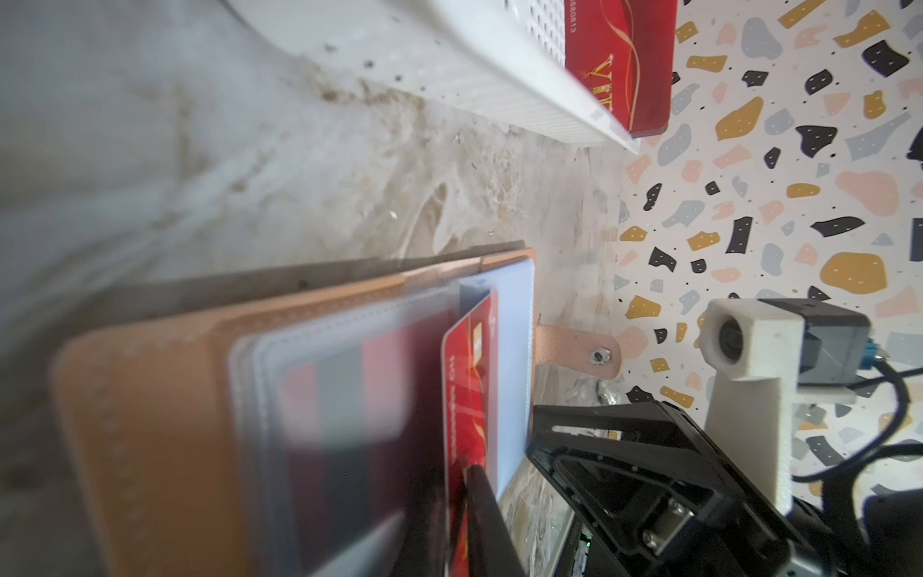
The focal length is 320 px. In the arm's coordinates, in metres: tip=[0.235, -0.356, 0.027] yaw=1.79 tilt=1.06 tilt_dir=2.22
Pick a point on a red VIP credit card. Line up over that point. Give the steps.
Red VIP credit card: at (469, 343)
Spot straight below the gripper: (456, 483)
Error right in the picture ≈ 0.001 m
Error up in the picture ≈ 0.039 m
Picture right, in the arm's axes = (cos(yaw), sin(yaw)) = (cos(1.79), sin(1.79)) = (-0.217, 0.976)
Picture up, in the arm's axes = (-sin(yaw), cos(yaw)) = (-0.976, -0.217)
Move = error right × picture right + error up × picture up = 0.001 × (-0.217, 0.976) + 0.039 × (-0.976, -0.217) = (-0.038, -0.007) m
New position = tip + move = (0.235, -0.356) + (-0.038, -0.007) = (0.197, -0.363) m
Length of the move = √((-0.038)² + (-0.007)²) = 0.039 m
Lined up to begin with (within 0.02 m)? 0.039 ≥ 0.02, so no
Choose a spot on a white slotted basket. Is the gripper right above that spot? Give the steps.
White slotted basket: at (501, 56)
Spot straight below the gripper: (456, 483)
Error right in the picture ≈ -0.037 m (measured in the arm's xy plane; from this camera angle, the point appears right of the landing spot)
Error up in the picture ≈ 0.084 m
Picture right, in the arm's axes = (cos(yaw), sin(yaw)) = (cos(1.79), sin(1.79)) = (-0.217, 0.976)
Picture up, in the arm's axes = (-sin(yaw), cos(yaw)) = (-0.976, -0.217)
Move = error right × picture right + error up × picture up = -0.037 × (-0.217, 0.976) + 0.084 × (-0.976, -0.217) = (-0.074, -0.054) m
New position = tip + move = (0.235, -0.356) + (-0.074, -0.054) = (0.161, -0.410) m
Length of the move = √((-0.074)² + (-0.054)²) = 0.092 m
Lined up (within 0.02 m)? 0.092 ≥ 0.02, so no
